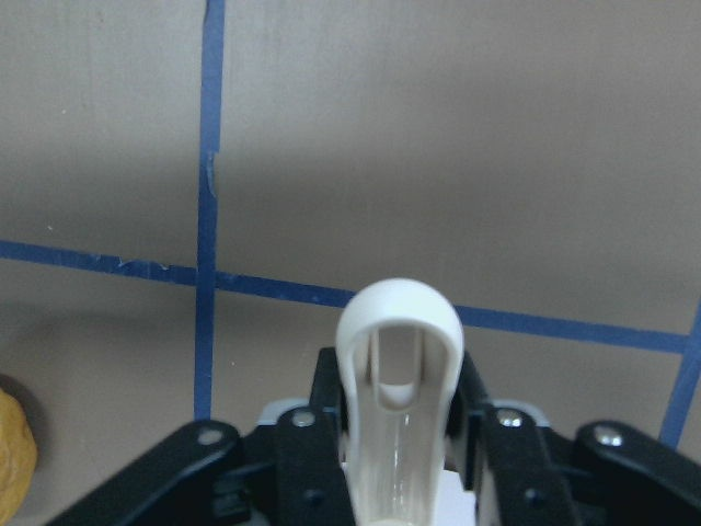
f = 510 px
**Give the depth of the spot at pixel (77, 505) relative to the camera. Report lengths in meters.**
0.08 m

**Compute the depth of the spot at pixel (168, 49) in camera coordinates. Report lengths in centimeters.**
25 cm

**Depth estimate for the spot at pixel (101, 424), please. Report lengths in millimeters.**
287 mm

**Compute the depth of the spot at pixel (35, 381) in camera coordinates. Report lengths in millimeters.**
288 mm

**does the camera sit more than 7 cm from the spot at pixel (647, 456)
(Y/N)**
Y

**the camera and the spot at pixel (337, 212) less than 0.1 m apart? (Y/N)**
N

